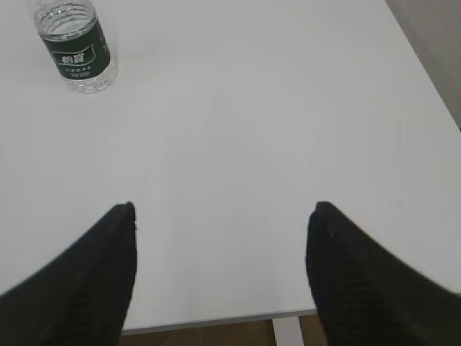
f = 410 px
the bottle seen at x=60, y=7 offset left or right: 143 millimeters to the left
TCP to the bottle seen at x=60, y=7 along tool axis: 305 millimeters
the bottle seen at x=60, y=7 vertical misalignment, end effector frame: 18 millimeters up
